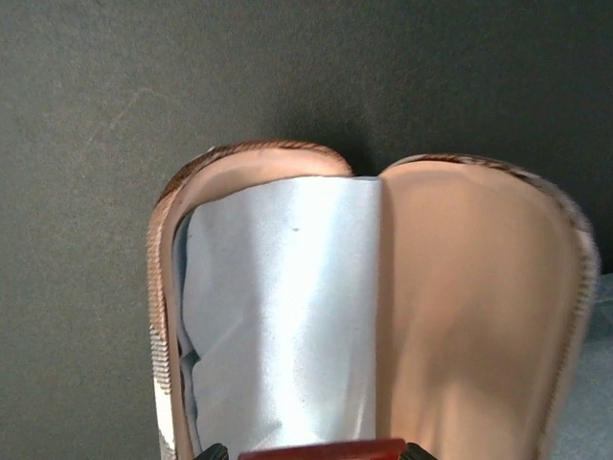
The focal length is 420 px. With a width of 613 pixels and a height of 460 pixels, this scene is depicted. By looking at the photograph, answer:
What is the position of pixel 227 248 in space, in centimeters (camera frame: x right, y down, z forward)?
(-2.3, 0.6, 12.3)

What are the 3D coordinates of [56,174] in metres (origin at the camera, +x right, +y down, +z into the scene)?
(-0.079, -0.017, 0.130)

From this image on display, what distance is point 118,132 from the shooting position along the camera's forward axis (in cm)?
12.6

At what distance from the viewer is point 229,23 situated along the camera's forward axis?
0.116 meters

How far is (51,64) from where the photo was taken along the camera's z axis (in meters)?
0.120

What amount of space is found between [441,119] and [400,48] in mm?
24

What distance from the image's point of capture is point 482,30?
116mm

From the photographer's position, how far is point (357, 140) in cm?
12.7

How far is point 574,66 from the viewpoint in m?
0.119

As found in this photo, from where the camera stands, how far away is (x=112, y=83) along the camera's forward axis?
122 mm

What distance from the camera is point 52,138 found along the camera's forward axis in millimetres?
127

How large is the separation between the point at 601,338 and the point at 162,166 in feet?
0.446

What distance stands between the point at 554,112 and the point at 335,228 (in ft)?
0.246

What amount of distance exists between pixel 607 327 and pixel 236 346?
0.350 ft

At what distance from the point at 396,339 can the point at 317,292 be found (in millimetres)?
28

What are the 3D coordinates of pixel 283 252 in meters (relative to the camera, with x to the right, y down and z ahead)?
(-0.006, 0.006, 0.120)

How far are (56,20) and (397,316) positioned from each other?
13.0 centimetres

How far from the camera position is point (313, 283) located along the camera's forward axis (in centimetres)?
12.0
